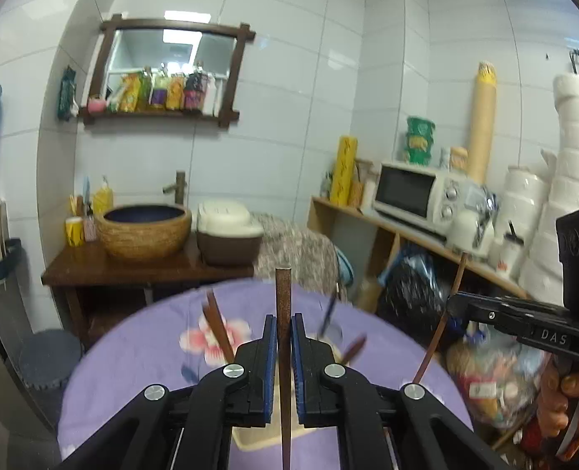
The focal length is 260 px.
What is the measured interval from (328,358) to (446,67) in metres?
1.651

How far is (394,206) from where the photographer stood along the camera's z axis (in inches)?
42.27

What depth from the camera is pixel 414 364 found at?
48.6 centimetres

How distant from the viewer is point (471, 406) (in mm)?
491

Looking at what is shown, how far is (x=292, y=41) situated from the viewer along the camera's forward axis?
111.8 cm

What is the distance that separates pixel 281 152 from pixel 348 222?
55.0cm

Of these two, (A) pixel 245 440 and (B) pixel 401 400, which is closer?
(B) pixel 401 400

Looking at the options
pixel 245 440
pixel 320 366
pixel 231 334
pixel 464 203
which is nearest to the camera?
pixel 320 366

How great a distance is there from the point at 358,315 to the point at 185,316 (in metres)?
0.455

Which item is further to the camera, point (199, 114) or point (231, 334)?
point (199, 114)

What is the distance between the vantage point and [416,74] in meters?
1.099

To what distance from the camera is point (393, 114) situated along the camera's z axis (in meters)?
1.153

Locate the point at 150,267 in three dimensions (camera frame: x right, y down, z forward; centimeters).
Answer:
(-46.0, 10.1, 75.3)

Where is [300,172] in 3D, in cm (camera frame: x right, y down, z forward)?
(6.1, -35.2, 140.3)

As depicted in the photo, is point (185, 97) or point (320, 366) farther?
point (185, 97)

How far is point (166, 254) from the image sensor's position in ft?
2.703

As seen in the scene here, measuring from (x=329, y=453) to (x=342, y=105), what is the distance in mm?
1581

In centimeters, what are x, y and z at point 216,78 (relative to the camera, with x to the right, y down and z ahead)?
(-34.4, -76.5, 103.8)

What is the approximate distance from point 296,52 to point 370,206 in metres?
0.938

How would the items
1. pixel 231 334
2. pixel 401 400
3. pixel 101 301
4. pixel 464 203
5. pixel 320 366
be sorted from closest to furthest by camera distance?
pixel 401 400 → pixel 320 366 → pixel 231 334 → pixel 464 203 → pixel 101 301

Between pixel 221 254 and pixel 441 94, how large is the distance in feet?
4.645

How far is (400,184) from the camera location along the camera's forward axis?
1.041 metres

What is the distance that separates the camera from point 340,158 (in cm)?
127.2
